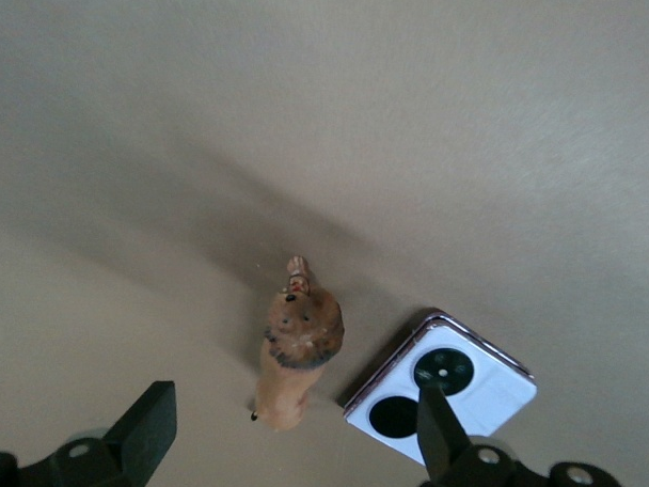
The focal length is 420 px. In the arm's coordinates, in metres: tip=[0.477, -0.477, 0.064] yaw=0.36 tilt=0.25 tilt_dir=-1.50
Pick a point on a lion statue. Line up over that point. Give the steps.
Lion statue: pixel (294, 357)
Going straight down, the gripper lands at: (303, 381)
Error right in the image ≈ 0.000 m
Error up in the image ≈ 0.025 m
Image right, in the arm's axes = (cos(yaw), sin(yaw)) = (cos(0.36), sin(0.36)) = (0.936, 0.352)
Image up, in the arm's axes = (-sin(yaw), cos(yaw)) = (-0.352, 0.936)
Move = error right × image right + error up × image up = 0.000 × (0.936, 0.352) + 0.025 × (-0.352, 0.936) = (-0.009, 0.023) m
Goal = tip + move = (0.477, -0.477) + (-0.009, 0.023) = (0.468, -0.454) m
Distance to move = √((-0.009)² + 0.023²) = 0.025 m
Lined up before the move (within 0.02 m)? 0.025 ≥ 0.02, so no
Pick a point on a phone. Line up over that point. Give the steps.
Phone: pixel (483, 391)
Going straight down, the gripper lands at: (303, 381)
Error right in the image ≈ 0.092 m
Error up in the image ≈ -0.034 m
Image right, in the arm's axes = (cos(yaw), sin(yaw)) = (cos(0.36), sin(0.36)) = (0.936, 0.352)
Image up, in the arm's axes = (-sin(yaw), cos(yaw)) = (-0.352, 0.936)
Move = error right × image right + error up × image up = 0.092 × (0.936, 0.352) + (-0.034) × (-0.352, 0.936) = (0.098, 0.001) m
Goal = tip + move = (0.477, -0.477) + (0.098, 0.001) = (0.575, -0.476) m
Distance to move = √(0.098² + 0.001²) = 0.098 m
Lined up before the move (within 0.02 m)? 0.098 ≥ 0.02, so no
